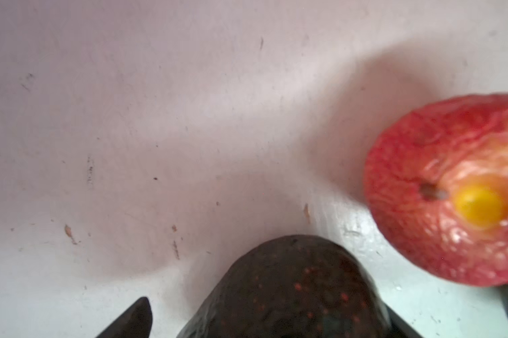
**Which way, left or right in the image, would the red apple seen at (470,167) be shoved if the dark avocado seen at (323,325) were pushed straight into it?**
right

**Suppose a robot drags the red apple seen at (470,167) a little to the right. Relative to the image, is that away from the centre or toward the centre?**
away from the centre

